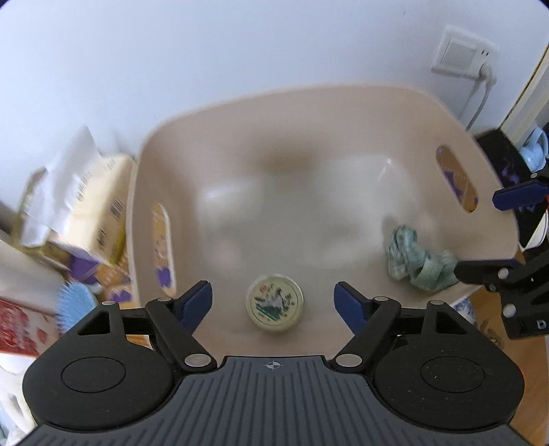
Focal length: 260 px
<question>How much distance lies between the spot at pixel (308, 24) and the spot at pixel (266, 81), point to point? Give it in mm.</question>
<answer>roughly 102 mm</answer>
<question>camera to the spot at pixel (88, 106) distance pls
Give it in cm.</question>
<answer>roughly 29.2 cm</answer>
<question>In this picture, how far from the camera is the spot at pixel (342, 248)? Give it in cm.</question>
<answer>roughly 25.9 cm</answer>
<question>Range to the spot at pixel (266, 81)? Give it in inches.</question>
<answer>roughly 12.0 in</answer>
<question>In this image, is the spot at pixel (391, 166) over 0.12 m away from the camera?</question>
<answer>yes</answer>
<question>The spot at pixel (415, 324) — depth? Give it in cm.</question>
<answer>roughly 8.2 cm</answer>
